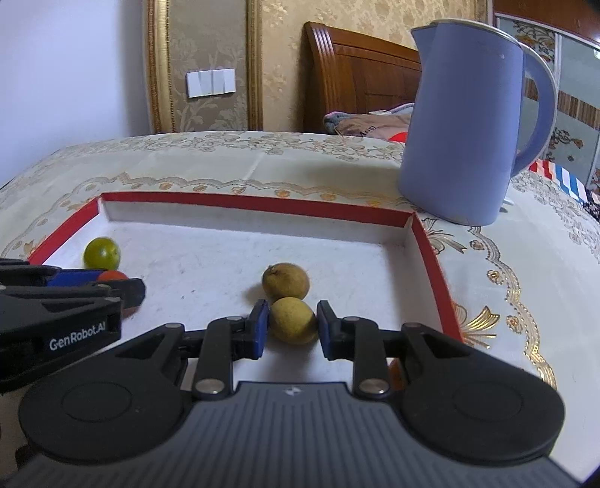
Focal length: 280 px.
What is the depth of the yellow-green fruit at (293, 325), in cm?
14.3
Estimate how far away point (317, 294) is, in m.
0.193
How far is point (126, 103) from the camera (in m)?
0.764
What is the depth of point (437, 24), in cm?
20.9
